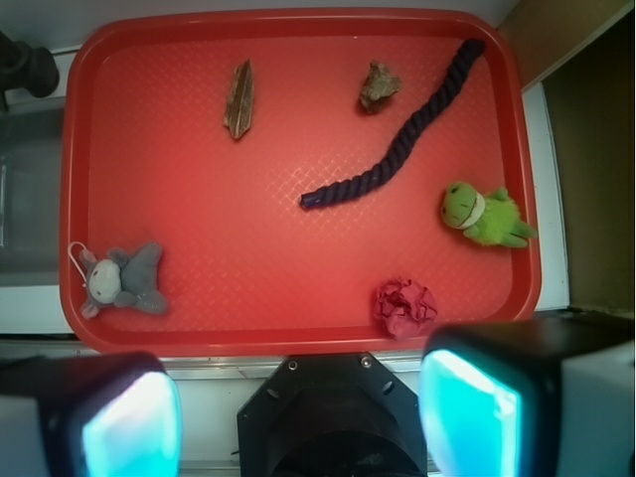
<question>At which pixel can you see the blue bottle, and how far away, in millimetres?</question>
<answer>Can't see any blue bottle.</answer>
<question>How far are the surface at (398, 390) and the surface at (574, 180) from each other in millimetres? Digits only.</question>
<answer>242</answer>
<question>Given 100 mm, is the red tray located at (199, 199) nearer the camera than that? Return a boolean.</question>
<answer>False</answer>
